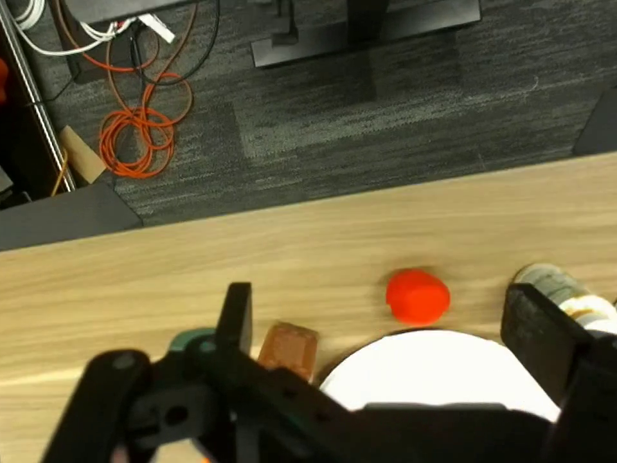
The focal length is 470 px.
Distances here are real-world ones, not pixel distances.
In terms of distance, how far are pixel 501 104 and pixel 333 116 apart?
46.4 cm

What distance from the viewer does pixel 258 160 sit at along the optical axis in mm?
1444

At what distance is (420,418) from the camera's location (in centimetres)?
9.4

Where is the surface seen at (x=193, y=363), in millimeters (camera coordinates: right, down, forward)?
(-27, 31, 109)

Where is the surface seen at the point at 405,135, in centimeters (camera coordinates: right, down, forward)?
(27.9, -27.8, 137.9)

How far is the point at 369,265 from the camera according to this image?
15.11 inches

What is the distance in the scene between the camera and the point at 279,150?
1.431 m

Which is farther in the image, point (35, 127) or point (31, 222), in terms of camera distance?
point (35, 127)

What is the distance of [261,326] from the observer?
40.5 cm

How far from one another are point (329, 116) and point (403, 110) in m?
0.214

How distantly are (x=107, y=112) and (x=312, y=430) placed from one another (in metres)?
1.572

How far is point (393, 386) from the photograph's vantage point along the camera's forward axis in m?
0.406

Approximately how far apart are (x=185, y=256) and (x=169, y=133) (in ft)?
3.788

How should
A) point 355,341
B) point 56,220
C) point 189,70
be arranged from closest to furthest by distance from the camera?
1. point 355,341
2. point 56,220
3. point 189,70

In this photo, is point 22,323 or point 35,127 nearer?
point 22,323

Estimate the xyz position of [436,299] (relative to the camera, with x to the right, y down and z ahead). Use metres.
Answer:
(0.091, 0.049, 0.340)

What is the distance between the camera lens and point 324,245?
38.3cm

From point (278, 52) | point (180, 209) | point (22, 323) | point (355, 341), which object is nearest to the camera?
point (355, 341)

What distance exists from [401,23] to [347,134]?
1.062 ft

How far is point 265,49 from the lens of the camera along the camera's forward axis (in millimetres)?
1317

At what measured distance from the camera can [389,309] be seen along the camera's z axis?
39.1 centimetres

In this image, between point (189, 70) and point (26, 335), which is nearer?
point (26, 335)

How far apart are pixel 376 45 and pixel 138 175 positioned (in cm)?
82.7
